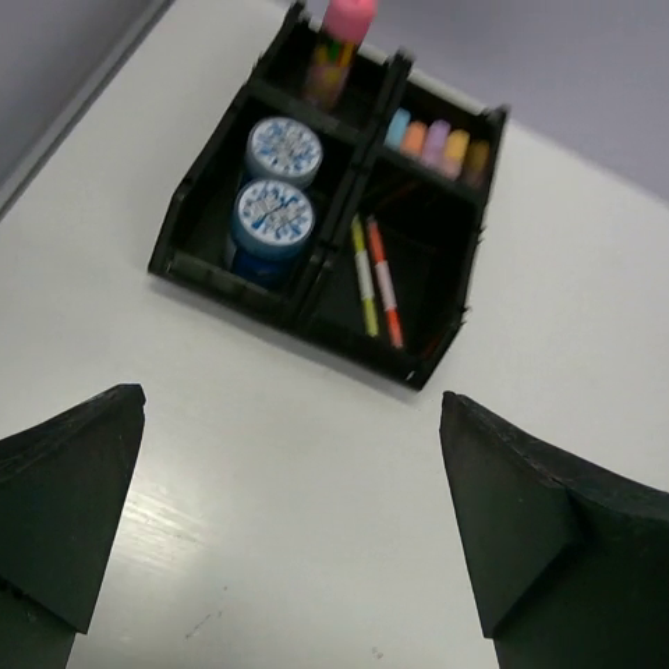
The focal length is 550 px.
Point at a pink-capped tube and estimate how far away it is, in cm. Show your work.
Location: (346, 27)
Edges: (318, 41), (354, 57)
Size in pixels = √((354 - 318)² + (57 - 41)²) = 39 px
Real size ≈ 3.6 cm
Depth = focal length × real size / size in pixels = 550 × 3.6 / 39 = 50.8 cm
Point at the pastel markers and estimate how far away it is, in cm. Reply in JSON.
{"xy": [435, 144], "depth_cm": 59.5}
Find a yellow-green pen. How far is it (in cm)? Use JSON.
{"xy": [363, 278], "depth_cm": 50.3}
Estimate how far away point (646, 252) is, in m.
0.656
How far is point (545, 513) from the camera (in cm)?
8.2
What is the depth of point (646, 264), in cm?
64.8
